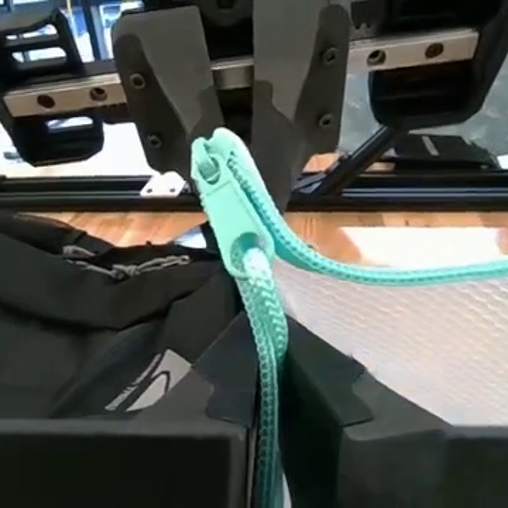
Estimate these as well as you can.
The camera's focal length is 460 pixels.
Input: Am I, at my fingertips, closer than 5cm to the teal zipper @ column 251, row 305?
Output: Yes.
